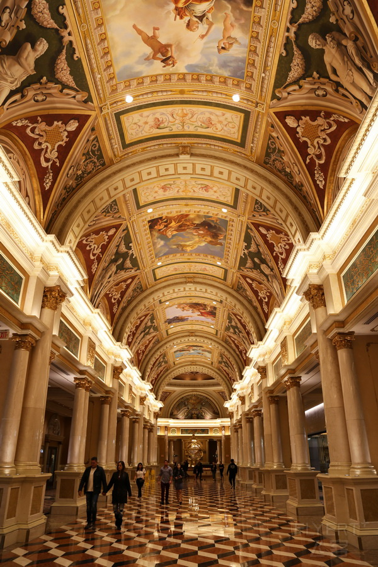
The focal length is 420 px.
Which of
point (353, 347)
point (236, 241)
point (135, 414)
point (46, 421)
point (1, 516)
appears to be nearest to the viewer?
point (1, 516)

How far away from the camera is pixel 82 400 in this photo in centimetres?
1359

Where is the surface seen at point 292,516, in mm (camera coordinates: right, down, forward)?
(2815, 6363, 11367)

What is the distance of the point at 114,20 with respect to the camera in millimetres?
8555

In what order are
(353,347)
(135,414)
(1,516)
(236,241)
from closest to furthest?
(1,516) < (353,347) < (236,241) < (135,414)

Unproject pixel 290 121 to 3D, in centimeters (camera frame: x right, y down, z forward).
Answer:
(246, -392, 1005)

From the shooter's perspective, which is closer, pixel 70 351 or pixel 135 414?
pixel 70 351

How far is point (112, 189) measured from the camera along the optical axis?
12.7 m

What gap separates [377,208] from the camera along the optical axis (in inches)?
294

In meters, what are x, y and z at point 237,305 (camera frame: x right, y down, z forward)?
(2.44, 1.13, 21.09)

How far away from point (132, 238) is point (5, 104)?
811 cm

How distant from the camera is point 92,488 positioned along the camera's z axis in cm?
939

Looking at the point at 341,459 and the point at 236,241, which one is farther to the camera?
the point at 236,241

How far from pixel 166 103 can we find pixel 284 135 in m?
3.19

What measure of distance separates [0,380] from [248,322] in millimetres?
13846

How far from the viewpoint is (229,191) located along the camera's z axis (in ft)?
46.1

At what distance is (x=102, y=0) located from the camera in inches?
320

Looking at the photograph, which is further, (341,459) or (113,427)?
(113,427)

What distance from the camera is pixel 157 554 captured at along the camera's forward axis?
262 inches

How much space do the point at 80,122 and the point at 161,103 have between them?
2.21m

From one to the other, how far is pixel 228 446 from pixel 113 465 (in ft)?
97.5

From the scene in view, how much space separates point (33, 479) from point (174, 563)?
12.2 ft

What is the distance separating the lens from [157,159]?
498 inches
